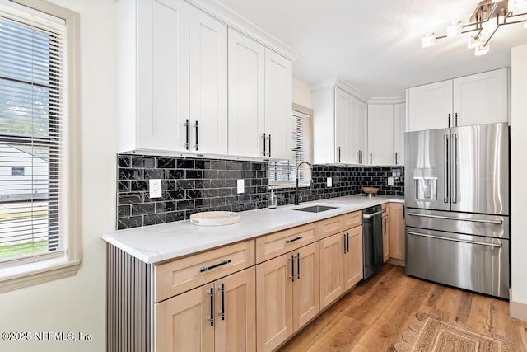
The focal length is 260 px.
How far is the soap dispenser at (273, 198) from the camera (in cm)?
264.8
